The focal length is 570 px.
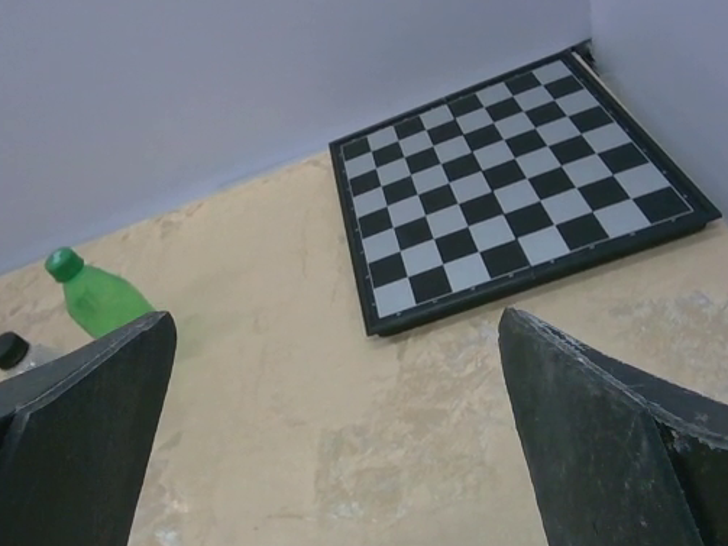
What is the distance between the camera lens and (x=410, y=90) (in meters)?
0.76

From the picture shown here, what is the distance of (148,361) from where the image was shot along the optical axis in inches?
5.07

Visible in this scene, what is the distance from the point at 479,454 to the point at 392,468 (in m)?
0.07

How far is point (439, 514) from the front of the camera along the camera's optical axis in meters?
0.42

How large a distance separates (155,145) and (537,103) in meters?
0.50

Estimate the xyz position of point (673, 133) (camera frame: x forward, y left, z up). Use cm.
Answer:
(56.9, -30.6, 13.8)

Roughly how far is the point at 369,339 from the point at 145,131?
0.44 meters

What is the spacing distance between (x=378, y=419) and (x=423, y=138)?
0.34m

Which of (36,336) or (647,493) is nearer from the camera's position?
(647,493)

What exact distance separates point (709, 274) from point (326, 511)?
36.5 centimetres

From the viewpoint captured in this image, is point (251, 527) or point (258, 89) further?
point (258, 89)

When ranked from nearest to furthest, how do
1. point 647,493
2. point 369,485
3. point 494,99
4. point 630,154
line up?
point 647,493, point 369,485, point 630,154, point 494,99

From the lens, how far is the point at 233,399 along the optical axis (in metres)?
0.55

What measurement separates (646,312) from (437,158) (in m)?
0.28

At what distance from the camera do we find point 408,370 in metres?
0.51

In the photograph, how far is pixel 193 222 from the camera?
0.77 metres

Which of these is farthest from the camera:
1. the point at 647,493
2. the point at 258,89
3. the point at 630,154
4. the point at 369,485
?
the point at 258,89

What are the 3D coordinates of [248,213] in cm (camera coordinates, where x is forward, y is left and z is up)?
(73.6, 15.1, 7.8)

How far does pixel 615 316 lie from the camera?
478 millimetres

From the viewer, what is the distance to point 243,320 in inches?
24.22

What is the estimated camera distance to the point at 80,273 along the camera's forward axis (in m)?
0.53

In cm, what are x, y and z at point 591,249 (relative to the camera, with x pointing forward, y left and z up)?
(50.3, -19.7, 2.0)

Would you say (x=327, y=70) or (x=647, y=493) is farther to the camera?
(x=327, y=70)
